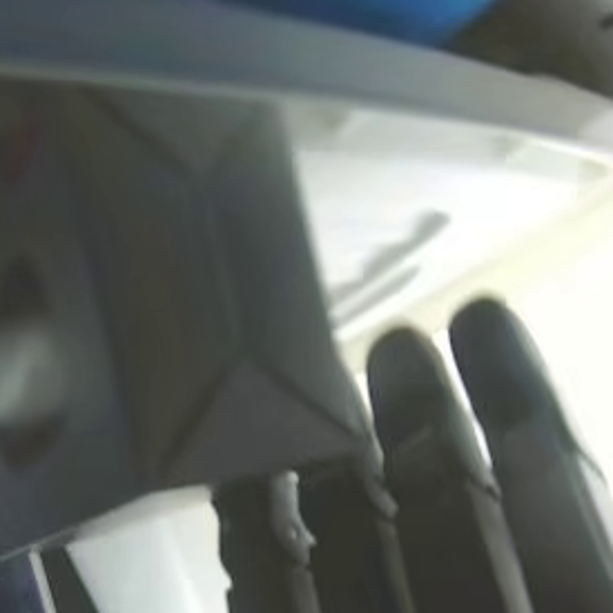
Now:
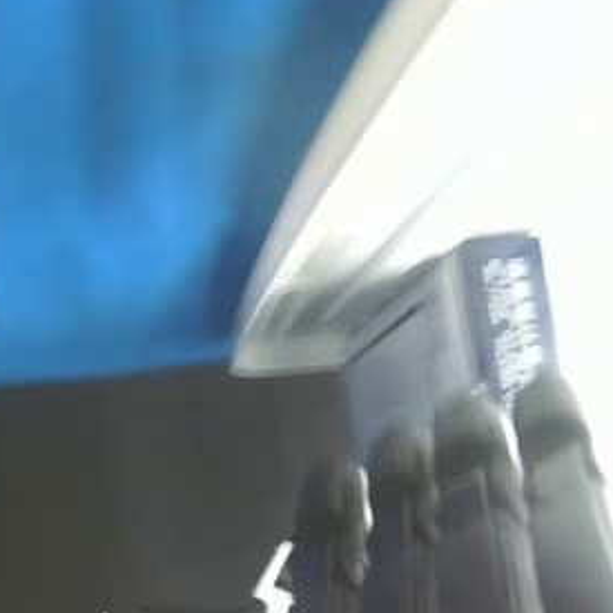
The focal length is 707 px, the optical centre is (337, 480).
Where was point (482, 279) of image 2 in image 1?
out of view
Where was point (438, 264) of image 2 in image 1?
out of view
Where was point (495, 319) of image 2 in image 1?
out of view
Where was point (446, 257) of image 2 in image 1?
out of view
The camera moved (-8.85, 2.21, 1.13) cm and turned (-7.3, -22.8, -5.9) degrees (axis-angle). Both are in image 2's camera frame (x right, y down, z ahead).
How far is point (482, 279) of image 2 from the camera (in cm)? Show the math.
Match in image 1: out of view, so can't triangulate
Estimated depth ≈ 24.8 cm
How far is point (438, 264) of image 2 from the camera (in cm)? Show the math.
Match in image 1: out of view, so can't triangulate
Estimated depth ≈ 25.4 cm
